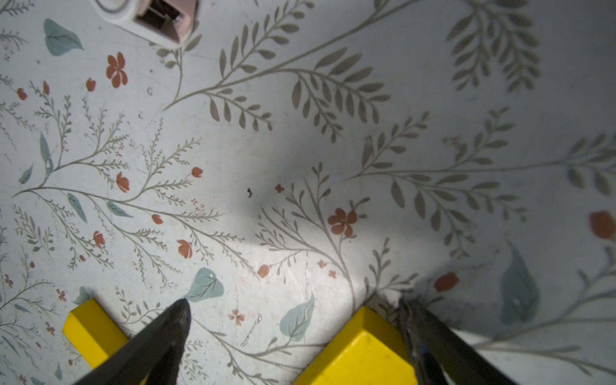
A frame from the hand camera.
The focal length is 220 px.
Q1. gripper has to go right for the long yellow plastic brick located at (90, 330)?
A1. no

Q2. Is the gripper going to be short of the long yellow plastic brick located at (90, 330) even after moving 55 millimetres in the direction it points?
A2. no

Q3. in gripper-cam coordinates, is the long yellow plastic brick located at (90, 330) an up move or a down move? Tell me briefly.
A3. It's down.

